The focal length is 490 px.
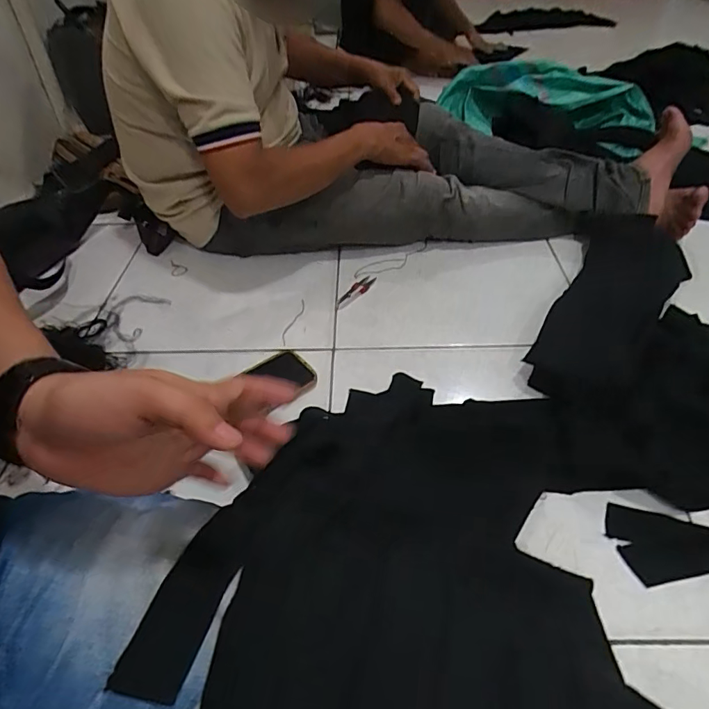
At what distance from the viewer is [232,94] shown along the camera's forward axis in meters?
0.68

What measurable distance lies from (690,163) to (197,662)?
1.23 m

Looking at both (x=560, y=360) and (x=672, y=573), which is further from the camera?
(x=560, y=360)

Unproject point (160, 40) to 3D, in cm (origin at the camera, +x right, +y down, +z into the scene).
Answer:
(-26.4, -42.8, 67.2)

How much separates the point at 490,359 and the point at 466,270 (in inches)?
8.58

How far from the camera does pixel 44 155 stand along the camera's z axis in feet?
3.73

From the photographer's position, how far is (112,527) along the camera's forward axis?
36.1 centimetres

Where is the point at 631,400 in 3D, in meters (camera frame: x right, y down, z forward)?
(0.332, 0.055, 0.591)

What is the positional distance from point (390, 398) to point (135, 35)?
0.60 meters

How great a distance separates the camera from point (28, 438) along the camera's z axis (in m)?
0.27

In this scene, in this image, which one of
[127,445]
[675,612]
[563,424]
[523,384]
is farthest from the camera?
[523,384]

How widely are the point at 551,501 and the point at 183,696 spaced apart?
0.41 m

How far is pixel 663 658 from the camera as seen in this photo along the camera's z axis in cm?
43.7

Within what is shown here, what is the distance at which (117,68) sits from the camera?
75.7 cm

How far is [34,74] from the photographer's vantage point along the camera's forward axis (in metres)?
1.17

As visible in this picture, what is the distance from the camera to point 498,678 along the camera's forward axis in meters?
0.34

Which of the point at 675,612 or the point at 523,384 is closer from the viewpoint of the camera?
the point at 675,612

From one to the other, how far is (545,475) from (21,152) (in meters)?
1.29

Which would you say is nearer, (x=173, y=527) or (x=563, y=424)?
(x=173, y=527)

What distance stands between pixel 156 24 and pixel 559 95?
917 mm

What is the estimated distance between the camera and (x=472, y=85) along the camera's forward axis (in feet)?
3.82

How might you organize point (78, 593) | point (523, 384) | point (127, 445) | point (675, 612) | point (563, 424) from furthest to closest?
1. point (523, 384)
2. point (563, 424)
3. point (675, 612)
4. point (78, 593)
5. point (127, 445)

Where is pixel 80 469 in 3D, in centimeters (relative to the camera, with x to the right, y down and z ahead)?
(-15.5, 6.5, 27.8)
